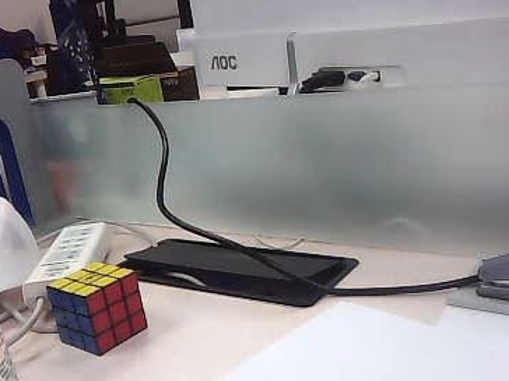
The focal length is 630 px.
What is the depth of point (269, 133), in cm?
70.1
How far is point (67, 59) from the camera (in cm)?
102.3
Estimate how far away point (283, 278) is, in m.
0.608
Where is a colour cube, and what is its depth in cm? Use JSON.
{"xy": [95, 302], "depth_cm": 53.6}
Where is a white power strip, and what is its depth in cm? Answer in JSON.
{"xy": [80, 246], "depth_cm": 70.5}
